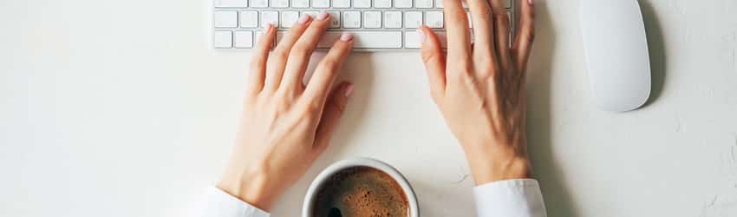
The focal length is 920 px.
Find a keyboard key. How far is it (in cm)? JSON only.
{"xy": [365, 39], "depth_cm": 90.9}
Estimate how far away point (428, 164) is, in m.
0.915
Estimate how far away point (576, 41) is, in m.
0.924
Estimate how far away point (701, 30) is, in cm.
92.6
